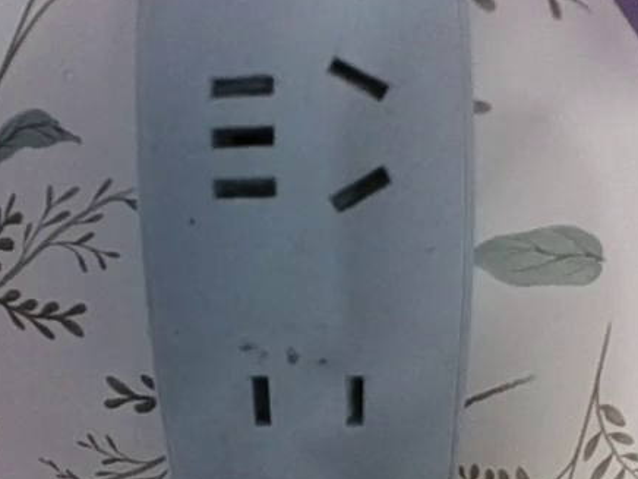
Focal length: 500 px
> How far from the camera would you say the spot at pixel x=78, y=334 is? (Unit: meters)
0.100
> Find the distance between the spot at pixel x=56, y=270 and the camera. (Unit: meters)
0.099
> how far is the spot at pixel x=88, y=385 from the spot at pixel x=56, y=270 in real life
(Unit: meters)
0.027
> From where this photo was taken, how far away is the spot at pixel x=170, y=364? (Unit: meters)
0.063
